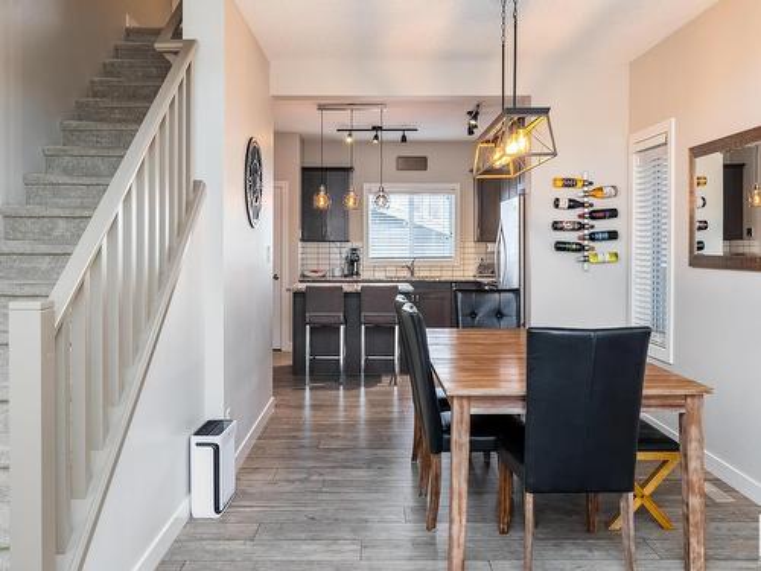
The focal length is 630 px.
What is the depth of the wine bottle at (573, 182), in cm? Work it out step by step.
Edges: (552, 182), (593, 182)
Actual size: about 32.9 cm
Size in the image = 593 - 552 = 41 px
Distance = focal length * actual size / size in the image = 630 * 32.9 / 41 = 505.5 cm
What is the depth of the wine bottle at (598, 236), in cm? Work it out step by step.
Edges: (578, 237), (619, 235)
Actual size: about 31.9 cm
Size in the image = sqrt((619 - 578)^2 + (237 - 235)^2) = 41 px
Distance = focal length * actual size / size in the image = 630 * 31.9 / 41 = 490.2 cm
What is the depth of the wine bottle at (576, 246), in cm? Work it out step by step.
Edges: (553, 246), (594, 247)
Actual size: about 32.3 cm
Size in the image = sqrt((594 - 553)^2 + (247 - 246)^2) = 41 px
Distance = focal length * actual size / size in the image = 630 * 32.3 / 41 = 496.3 cm
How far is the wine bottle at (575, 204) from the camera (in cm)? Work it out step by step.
Edges: (552, 203), (593, 204)
Actual size: about 32.6 cm
Size in the image = sqrt((593 - 552)^2 + (204 - 203)^2) = 41 px
Distance = focal length * actual size / size in the image = 630 * 32.6 / 41 = 500.9 cm
